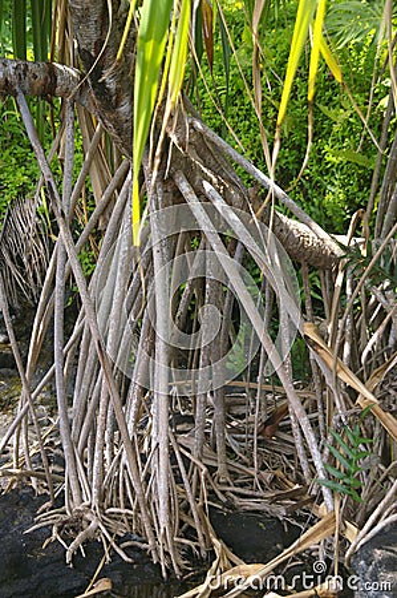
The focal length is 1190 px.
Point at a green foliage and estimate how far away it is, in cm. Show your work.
Location: (348, 460)
Endpoints: (343, 495), (364, 409)
Apparent span = √((364 − 343)² + (495 − 409)²) = 89 px
Physical span ≈ 34.4 cm
Depth = focal length × physical span / apparent span = 1190 × 34.4 / 89 = 460.0 cm
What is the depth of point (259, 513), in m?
5.587
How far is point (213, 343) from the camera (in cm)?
571.4
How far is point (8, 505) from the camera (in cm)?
569.8
